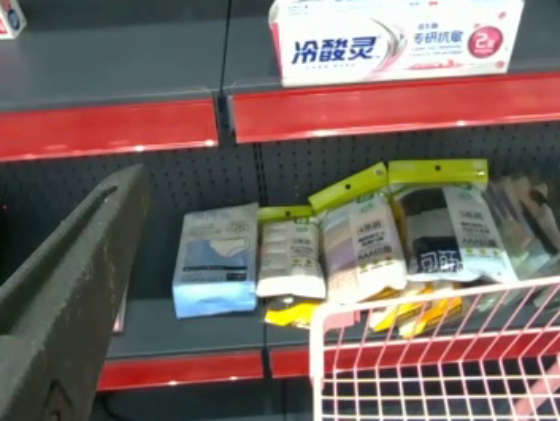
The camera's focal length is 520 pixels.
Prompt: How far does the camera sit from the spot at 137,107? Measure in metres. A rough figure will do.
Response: About 0.43 m.

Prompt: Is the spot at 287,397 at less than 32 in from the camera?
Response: No.

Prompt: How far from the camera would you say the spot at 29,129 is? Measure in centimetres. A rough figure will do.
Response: About 44 cm.

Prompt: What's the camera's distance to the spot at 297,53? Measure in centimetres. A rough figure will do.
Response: About 40 cm.

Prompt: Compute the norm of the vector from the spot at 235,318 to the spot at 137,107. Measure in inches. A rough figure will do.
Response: About 17 in.

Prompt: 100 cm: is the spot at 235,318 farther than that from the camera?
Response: No.

